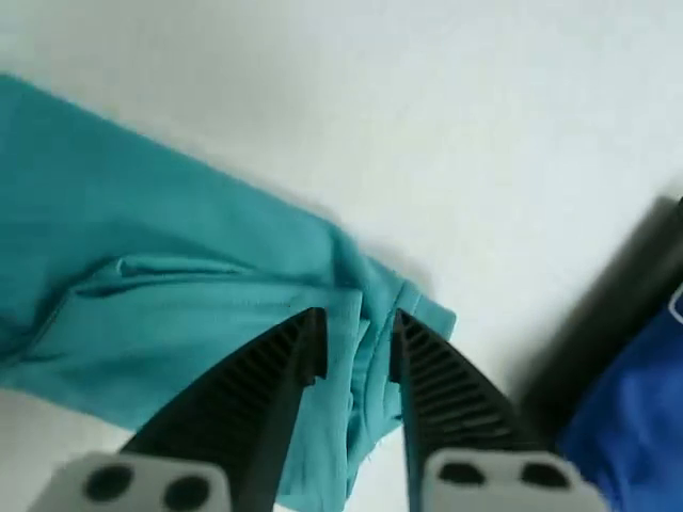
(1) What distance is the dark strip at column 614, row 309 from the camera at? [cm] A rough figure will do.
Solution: 22 centimetres
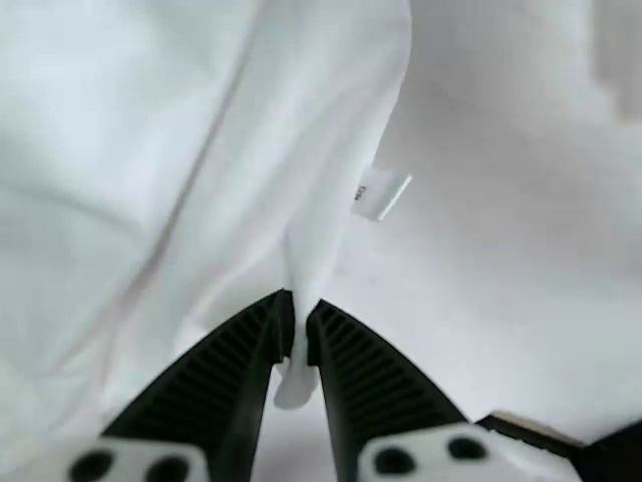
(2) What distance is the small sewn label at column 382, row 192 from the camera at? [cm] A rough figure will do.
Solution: 18 centimetres
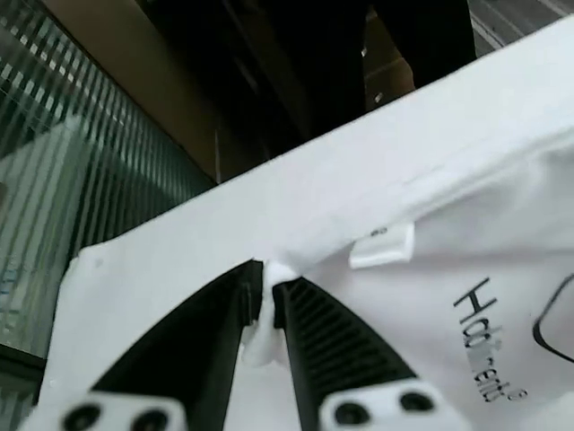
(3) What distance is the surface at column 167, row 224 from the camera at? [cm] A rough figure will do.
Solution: 65 centimetres
